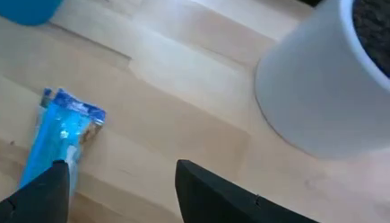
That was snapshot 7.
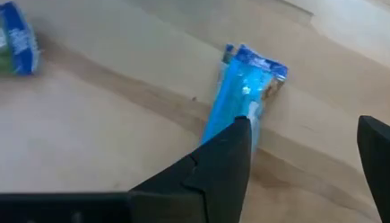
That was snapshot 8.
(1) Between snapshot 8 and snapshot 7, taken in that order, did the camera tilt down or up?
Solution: up
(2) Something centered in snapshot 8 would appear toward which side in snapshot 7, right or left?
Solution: left
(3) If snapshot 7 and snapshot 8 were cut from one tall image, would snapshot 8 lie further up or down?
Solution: down
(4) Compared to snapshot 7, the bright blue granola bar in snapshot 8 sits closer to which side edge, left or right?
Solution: right
